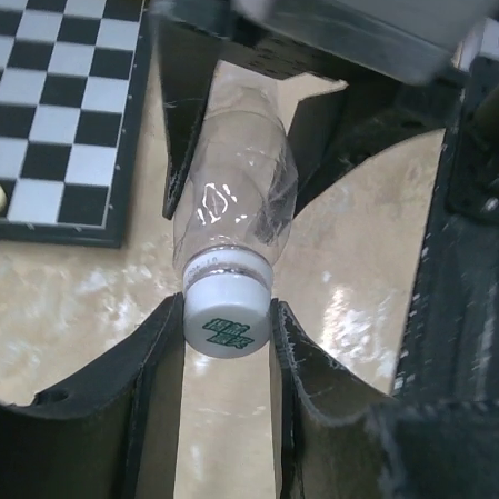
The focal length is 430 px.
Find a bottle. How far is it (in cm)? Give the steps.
Location: (237, 203)
Endpoints: (179, 203), (289, 224)
Size in the image = √((289 - 179)² + (224 - 203)²) = 112 px
Physical size ≈ 4.4 cm
Distance = focal length · physical size / size in the image = 430 · 4.4 / 112 = 16.9 cm
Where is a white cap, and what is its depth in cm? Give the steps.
Location: (227, 323)
Endpoints: (228, 248), (228, 357)
Size in the image = 357 - 248 = 109 px
Physical size ≈ 3.6 cm
Distance = focal length · physical size / size in the image = 430 · 3.6 / 109 = 14.2 cm
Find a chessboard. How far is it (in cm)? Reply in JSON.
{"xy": [22, 79], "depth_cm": 37.1}
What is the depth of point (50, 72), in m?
0.376
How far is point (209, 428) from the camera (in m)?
0.302
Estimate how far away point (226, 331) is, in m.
0.137
